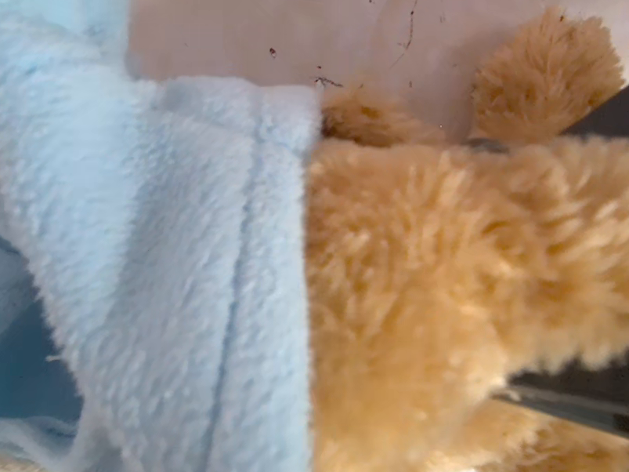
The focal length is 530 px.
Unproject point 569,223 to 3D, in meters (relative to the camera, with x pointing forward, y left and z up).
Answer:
(0.087, -0.039, 0.002)

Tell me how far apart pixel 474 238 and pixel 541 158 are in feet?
0.065

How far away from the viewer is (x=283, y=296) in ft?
0.235

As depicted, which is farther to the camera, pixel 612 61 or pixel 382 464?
pixel 612 61

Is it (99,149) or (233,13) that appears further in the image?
(233,13)

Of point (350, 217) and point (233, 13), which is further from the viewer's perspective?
point (233, 13)

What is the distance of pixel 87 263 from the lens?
0.226 feet

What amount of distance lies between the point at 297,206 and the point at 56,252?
1.38 inches

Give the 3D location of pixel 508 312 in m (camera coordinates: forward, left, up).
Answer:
(0.087, -0.030, -0.011)

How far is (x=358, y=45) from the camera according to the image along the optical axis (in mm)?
192

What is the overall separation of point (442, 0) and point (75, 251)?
178mm

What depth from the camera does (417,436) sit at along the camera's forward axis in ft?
0.281

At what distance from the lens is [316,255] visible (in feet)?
0.268

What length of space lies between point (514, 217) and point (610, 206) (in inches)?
0.57

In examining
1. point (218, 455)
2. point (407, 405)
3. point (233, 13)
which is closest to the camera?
point (218, 455)

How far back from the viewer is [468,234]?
8.6 centimetres

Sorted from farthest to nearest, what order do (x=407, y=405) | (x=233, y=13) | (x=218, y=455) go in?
(x=233, y=13) > (x=407, y=405) > (x=218, y=455)

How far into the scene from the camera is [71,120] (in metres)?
0.073

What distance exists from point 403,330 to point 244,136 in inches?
1.50

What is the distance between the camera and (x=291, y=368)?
0.224 feet

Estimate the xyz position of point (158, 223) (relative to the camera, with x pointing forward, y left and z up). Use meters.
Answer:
(0.074, 0.023, 0.002)

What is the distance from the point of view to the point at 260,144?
0.279ft
